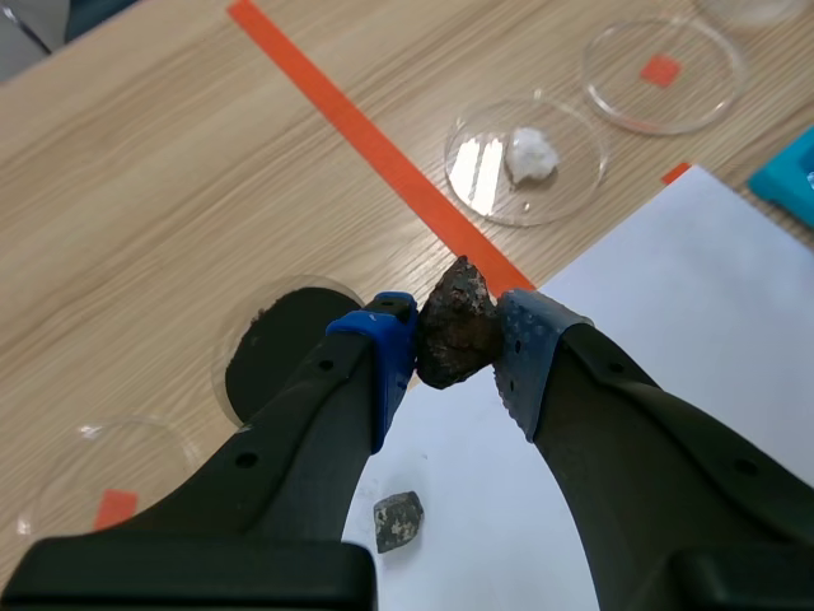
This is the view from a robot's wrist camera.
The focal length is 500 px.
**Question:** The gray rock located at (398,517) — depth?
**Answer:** 0.207 m

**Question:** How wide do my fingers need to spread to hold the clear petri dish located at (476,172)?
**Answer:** 0.092 m

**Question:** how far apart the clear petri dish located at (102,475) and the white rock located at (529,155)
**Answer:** 0.281 m

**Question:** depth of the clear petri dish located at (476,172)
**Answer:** 0.291 m

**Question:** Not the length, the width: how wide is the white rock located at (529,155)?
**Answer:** 0.028 m

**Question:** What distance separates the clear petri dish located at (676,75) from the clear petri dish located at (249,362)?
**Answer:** 0.300 m

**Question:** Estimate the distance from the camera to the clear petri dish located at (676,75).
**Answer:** 0.299 m

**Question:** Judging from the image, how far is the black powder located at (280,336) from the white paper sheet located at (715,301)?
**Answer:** 0.221 m

